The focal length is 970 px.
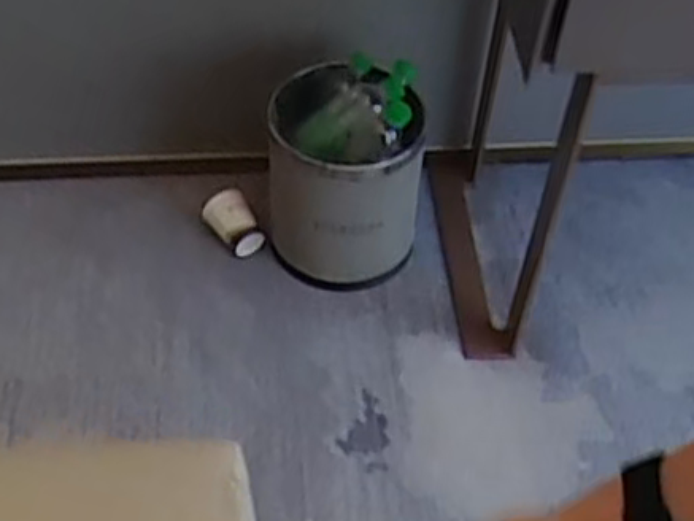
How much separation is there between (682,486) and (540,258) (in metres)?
1.016

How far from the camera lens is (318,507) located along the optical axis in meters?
1.294

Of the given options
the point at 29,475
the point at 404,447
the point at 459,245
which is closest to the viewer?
the point at 29,475

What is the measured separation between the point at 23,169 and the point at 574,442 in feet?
3.330

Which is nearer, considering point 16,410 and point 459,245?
point 16,410

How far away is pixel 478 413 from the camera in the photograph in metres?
1.403

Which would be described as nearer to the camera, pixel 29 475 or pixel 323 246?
pixel 29 475

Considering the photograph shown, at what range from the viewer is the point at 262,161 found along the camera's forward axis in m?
1.749

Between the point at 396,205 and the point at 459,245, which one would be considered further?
the point at 459,245

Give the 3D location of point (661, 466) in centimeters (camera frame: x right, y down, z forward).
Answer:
(18.5, 12.1, 57.2)

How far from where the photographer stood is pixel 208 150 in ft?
5.606

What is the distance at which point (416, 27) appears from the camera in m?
1.425

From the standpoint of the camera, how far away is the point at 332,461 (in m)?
1.348

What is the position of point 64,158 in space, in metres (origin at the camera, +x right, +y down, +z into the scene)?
(-0.488, -0.177, 1.682)

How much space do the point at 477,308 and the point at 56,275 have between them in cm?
66.8

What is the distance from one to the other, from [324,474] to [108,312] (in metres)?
0.409

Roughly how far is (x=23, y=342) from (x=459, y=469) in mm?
671

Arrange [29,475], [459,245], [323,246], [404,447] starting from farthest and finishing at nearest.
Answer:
[459,245] > [323,246] > [404,447] > [29,475]

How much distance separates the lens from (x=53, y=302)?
1.496 m

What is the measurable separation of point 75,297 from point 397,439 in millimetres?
536

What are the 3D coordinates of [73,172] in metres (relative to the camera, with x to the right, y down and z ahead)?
(-0.478, -0.154, 1.705)

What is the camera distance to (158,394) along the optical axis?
1.376 meters

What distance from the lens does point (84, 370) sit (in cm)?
136.6
